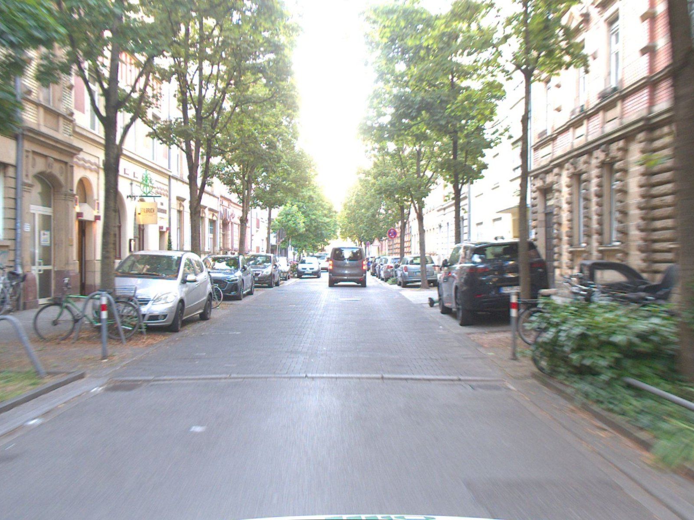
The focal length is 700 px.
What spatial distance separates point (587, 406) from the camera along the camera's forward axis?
731cm

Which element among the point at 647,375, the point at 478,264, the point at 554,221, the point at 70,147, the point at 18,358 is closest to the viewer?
the point at 647,375

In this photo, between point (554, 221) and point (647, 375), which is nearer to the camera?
point (647, 375)

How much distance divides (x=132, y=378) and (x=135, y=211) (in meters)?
18.5

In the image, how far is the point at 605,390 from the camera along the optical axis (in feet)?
23.4

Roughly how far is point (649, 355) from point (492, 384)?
92.8 inches

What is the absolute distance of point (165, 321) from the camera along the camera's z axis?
1406cm

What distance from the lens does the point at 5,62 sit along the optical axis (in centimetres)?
803

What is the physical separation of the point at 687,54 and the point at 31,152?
15.6m

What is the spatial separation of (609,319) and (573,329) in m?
1.16

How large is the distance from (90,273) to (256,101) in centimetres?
755

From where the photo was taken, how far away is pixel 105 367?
10.2 m

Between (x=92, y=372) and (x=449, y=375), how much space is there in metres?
4.98

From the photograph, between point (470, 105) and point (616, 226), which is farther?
point (616, 226)

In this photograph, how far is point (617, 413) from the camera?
675 centimetres

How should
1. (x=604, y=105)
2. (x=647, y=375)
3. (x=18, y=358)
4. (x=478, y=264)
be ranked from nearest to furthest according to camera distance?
(x=647, y=375), (x=18, y=358), (x=478, y=264), (x=604, y=105)

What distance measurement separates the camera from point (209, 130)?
22381 millimetres

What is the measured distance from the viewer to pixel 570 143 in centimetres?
2112

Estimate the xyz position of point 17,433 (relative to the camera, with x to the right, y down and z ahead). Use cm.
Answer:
(-310, 155, 658)

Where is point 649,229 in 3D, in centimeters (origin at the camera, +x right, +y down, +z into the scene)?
(677, -65, 1571)

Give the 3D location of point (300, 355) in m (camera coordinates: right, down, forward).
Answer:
(-0.75, 1.46, 11.22)

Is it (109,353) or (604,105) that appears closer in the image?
(109,353)

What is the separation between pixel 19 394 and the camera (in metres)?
8.01
